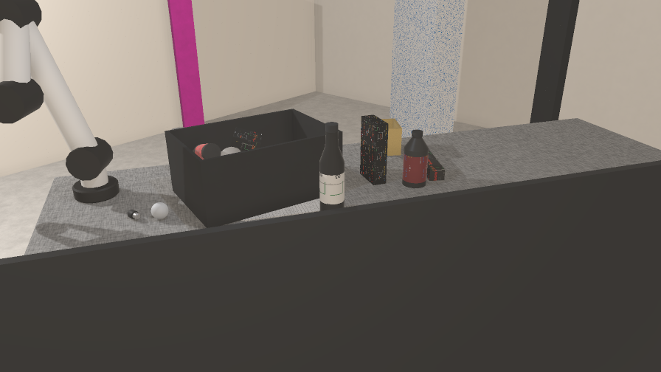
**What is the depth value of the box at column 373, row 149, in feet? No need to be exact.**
That's 5 feet.

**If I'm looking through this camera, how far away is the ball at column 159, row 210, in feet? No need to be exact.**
Around 4 feet.

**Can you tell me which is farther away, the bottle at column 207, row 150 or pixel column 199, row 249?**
The bottle at column 207, row 150 is further.

